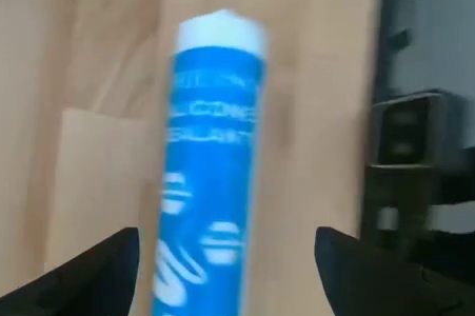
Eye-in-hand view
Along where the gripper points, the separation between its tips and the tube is 53 millimetres.
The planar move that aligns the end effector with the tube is 6 millimetres left and 8 millimetres up.
